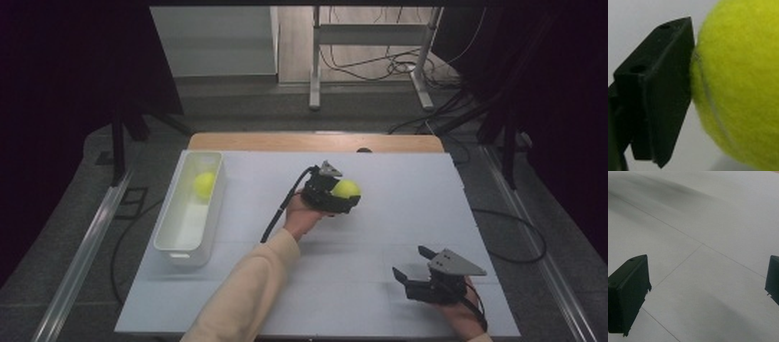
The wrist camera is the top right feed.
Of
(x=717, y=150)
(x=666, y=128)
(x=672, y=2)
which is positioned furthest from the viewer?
(x=672, y=2)

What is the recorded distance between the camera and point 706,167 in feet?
0.534

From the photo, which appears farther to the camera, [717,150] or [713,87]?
[717,150]

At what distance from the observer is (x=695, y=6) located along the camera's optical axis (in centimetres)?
21.9

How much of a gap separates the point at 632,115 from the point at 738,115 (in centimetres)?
2.8

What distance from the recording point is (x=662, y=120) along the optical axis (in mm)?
86

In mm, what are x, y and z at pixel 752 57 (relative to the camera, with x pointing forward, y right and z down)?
(79, 15, -7)

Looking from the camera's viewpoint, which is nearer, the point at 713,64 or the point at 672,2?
the point at 713,64

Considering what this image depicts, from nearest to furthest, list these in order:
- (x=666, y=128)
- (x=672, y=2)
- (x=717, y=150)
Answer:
(x=666, y=128), (x=717, y=150), (x=672, y=2)

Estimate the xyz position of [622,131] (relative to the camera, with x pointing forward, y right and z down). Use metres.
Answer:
(0.084, -0.017, 0.011)

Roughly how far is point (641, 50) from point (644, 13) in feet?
0.440

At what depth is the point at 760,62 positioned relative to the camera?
77 mm

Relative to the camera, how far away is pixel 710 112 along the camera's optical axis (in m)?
0.095

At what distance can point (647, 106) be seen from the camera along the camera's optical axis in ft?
0.267

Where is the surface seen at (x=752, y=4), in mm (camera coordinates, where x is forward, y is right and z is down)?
(81, 16, -22)

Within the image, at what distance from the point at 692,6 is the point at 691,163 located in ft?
0.366

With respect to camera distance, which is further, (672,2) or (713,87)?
(672,2)

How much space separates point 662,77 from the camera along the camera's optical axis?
0.279ft

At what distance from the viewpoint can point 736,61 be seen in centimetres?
8.2

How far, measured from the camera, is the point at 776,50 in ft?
0.246

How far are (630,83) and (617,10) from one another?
15.5cm

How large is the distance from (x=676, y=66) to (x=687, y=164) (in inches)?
3.31

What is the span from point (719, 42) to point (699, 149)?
9.3 centimetres
